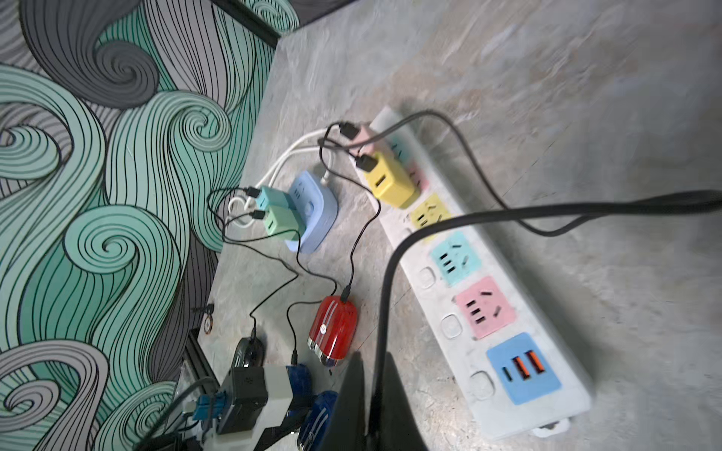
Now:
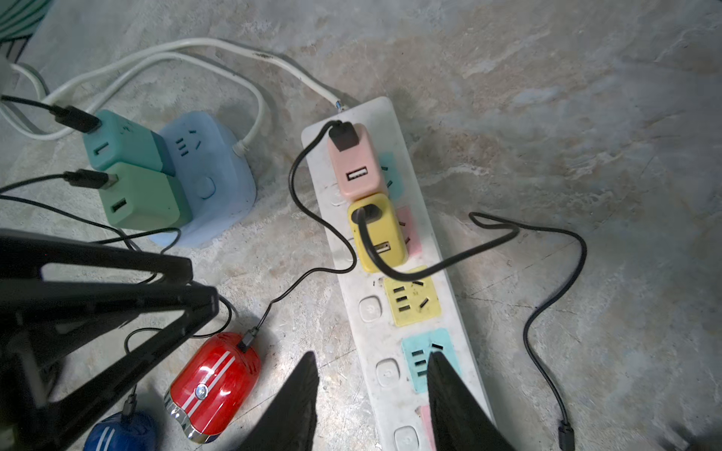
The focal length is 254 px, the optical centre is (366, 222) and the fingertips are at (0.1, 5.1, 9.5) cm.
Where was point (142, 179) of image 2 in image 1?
[279, 210]
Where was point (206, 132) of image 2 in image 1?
[305, 181]
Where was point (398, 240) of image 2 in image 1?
[392, 172]
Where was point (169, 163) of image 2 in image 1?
[292, 204]
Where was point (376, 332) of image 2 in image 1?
[413, 253]
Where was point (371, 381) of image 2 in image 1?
[416, 288]
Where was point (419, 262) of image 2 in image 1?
[430, 193]
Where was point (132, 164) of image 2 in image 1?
[274, 205]
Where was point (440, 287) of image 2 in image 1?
[447, 202]
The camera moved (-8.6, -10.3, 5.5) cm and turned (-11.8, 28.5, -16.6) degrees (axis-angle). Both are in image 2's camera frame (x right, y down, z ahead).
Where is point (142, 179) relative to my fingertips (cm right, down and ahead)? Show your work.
Same point in image 1: (279, 210)
Lens distortion: small
Corrected for the turn = (279, 210) rotated by (11.8, -28.5, 16.6) degrees = (102, 79)
Shift in y = 79 - 179 = -100 px
Pixels from centre = 79 - 222 = -143 px
Depth = (focal length × move down - pixels from centre × move ahead) / shift = (254 × (-10.3) - (-143) × 5.5) / (-100) = (-2616.2 - (-786.5)) / (-100) = -1829.7 / (-100) = 18.3 cm
Right of the camera ≈ -16.3 cm
Down from the camera ≈ -2.9 cm
Offset = (right, down, depth) - fingertips = (-16.3, -2.9, 18.3) - (0.1, 5.1, 9.5) = (-16.4, -8.0, 8.8) cm
Between the fingers? no
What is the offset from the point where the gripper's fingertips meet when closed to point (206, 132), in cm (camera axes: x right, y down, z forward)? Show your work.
Same point in image 1: (305, 181)
Lens distortion: small
Corrected for the turn = (305, 181) rotated by (11.8, -28.5, 16.6) degrees = (159, 57)
Shift in y = 57 - 132 = -75 px
Pixels from centre = 57 - 222 = -165 px
Depth = (focal length × move down - pixels from centre × move ahead) / shift = (254 × (-10.3) - (-165) × 5.5) / (-75) = (-2616.2 - (-907.5)) / (-75) = -1708.7 / (-75) = 22.8 cm
Right of the camera ≈ -14.5 cm
Down from the camera ≈ -7.6 cm
Offset = (right, down, depth) - fingertips = (-14.5, -7.6, 22.8) - (0.1, 5.1, 9.5) = (-14.6, -12.7, 13.3) cm
Between the fingers? no
